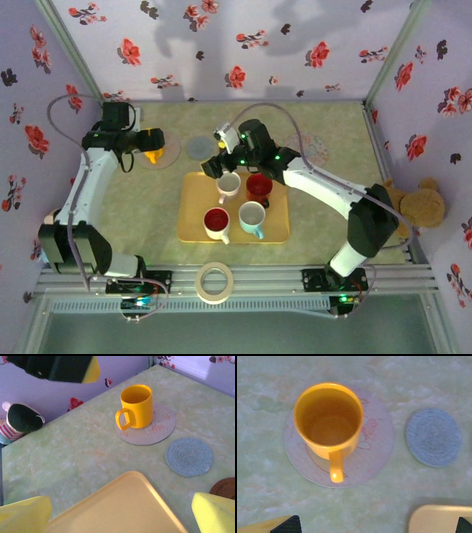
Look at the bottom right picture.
Does the blue coaster @ <433, 437> lie left or right of the jaws?
=> right
Distance between end-effector fingertips and the yellow cup @ <329, 427>?
=> 0.244 meters
How far does the hand have to reach forward to get level with the pale patterned coaster @ <375, 441>?
=> 0.226 meters
How much more forward travel do the fingers need to be level with the blue coaster @ <433, 437>?
=> 0.244 meters
gripper axis vs the pale patterned coaster @ <375, 441>: inside 0.039 meters? (Y/N)
=> N
